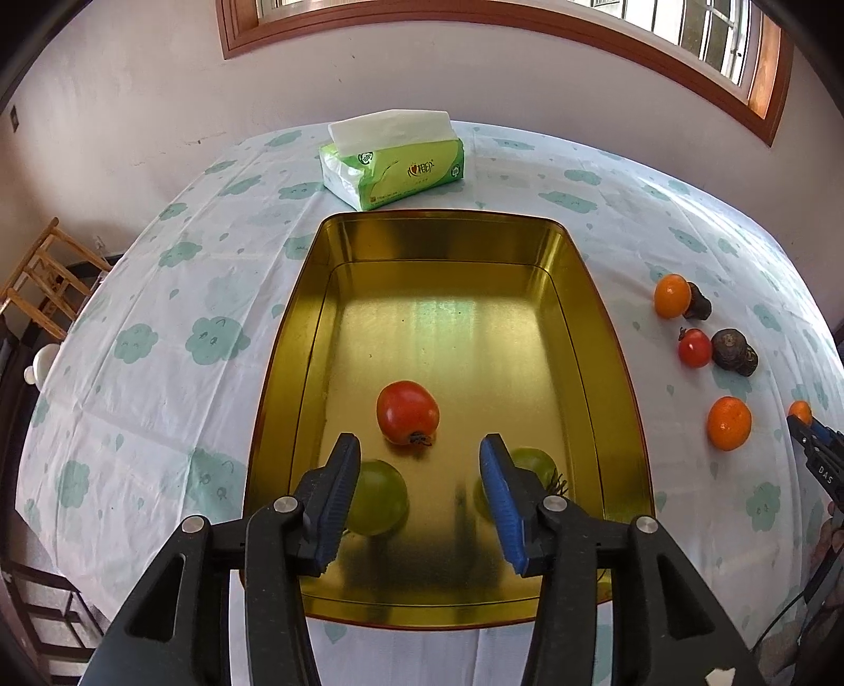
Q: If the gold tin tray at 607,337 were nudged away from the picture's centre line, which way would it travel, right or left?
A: right
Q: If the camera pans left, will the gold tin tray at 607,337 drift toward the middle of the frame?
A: no
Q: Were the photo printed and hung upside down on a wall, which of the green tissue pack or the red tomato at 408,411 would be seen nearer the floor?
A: the green tissue pack
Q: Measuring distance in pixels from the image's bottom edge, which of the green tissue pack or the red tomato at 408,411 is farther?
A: the green tissue pack
